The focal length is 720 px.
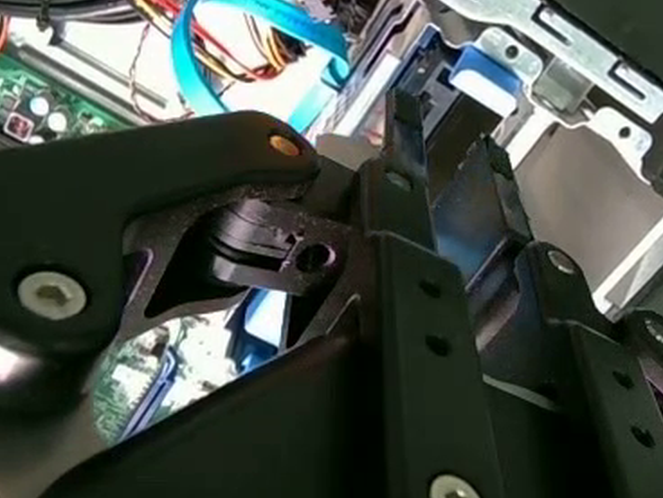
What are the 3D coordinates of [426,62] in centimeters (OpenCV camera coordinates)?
(2.3, -4.6, 17.3)

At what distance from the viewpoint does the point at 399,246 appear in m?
0.097

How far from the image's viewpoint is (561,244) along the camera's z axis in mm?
256

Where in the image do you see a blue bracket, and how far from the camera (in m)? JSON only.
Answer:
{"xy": [489, 69], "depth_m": 0.162}

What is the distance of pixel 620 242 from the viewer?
0.192m

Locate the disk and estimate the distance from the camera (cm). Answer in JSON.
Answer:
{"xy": [415, 130], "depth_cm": 14.2}

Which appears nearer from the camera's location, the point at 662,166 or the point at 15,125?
the point at 662,166

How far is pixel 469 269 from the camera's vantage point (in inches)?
5.32

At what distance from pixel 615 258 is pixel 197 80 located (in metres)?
0.116

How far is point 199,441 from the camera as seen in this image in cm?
6.9

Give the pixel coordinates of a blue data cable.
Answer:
(188,56)

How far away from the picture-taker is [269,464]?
70 millimetres

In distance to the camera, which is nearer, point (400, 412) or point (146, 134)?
point (400, 412)

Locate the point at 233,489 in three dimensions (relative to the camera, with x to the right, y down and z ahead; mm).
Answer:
(-9, 22, 66)

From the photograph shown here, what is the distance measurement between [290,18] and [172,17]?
58 mm

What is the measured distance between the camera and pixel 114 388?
1.320 feet

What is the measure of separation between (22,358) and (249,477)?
23 mm

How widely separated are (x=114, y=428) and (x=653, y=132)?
0.342 m

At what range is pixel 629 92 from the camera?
0.154 meters

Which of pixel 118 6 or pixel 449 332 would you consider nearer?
pixel 449 332
